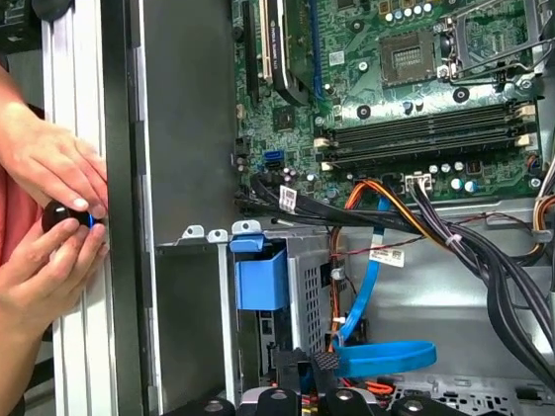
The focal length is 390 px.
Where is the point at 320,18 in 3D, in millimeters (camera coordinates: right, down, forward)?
(38, -169, 352)

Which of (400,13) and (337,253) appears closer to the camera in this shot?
(337,253)

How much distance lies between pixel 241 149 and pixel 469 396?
0.28 m

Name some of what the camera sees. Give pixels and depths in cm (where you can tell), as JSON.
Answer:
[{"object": "looped blue data cable", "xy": [386, 358]}, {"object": "blue plastic block", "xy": [261, 278], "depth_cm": 20.8}]

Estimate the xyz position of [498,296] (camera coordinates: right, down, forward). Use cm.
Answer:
(11.8, 4.8, 20.7)

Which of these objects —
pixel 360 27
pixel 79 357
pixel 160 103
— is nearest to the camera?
pixel 160 103

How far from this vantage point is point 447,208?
30.7 cm

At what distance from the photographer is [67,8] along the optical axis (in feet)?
1.65

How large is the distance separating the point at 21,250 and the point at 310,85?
0.34 m

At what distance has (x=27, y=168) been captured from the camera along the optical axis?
1.395ft

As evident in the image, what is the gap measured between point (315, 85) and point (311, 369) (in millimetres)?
251

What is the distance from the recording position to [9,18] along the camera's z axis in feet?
5.56

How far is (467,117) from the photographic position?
0.29 m

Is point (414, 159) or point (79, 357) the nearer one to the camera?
point (414, 159)

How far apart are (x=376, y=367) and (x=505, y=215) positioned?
7.27 inches

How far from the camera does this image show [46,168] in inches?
16.84

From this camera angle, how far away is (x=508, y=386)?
29.3 cm

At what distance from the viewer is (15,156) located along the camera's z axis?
1.417ft
